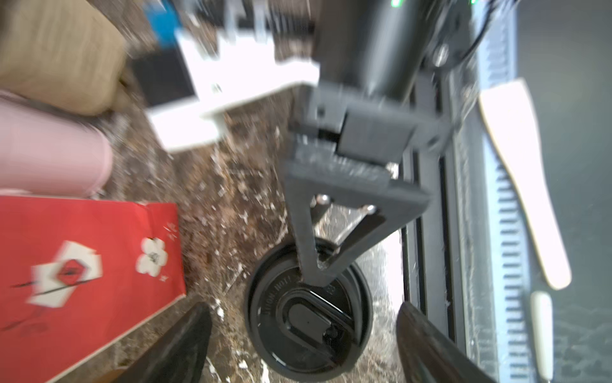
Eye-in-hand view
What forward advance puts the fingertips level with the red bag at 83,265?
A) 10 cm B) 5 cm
B
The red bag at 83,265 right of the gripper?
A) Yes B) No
B
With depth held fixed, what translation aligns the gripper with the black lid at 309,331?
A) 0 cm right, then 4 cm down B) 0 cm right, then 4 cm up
A
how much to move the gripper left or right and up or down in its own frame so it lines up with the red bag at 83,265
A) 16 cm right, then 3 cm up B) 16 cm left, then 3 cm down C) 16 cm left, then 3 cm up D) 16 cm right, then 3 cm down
B
